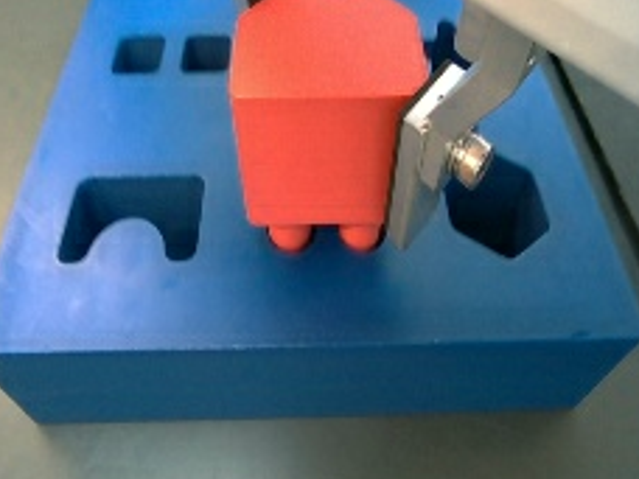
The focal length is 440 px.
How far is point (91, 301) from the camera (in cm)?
14.6
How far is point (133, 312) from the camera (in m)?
0.145
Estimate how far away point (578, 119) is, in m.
0.273
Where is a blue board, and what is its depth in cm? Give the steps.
Pixel: (130, 278)
Opposite edges: (41, 140), (626, 351)
Size in the image = √((626 − 41)² + (351 − 140)²) = 622 px
Actual size ≈ 23.2 cm
Depth = focal length × actual size ÷ size in the image = 440 × 23.2 ÷ 622 = 16.4 cm
